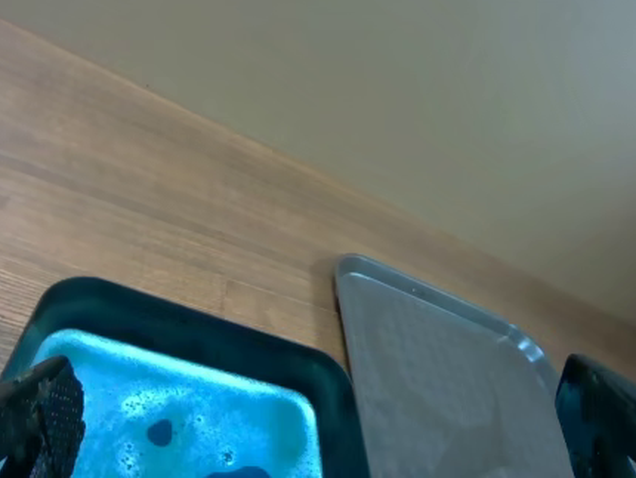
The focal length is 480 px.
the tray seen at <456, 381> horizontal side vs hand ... right
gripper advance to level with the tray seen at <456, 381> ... 10.1 in
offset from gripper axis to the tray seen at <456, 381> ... 4.9 in right, 10.3 in down
